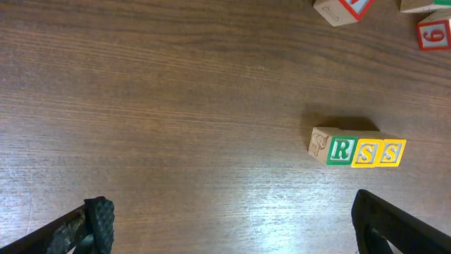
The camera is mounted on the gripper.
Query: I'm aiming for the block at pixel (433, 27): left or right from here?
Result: right
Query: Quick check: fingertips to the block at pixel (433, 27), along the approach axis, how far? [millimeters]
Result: 177
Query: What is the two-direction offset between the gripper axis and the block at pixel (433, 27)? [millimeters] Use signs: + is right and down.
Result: 207, -62
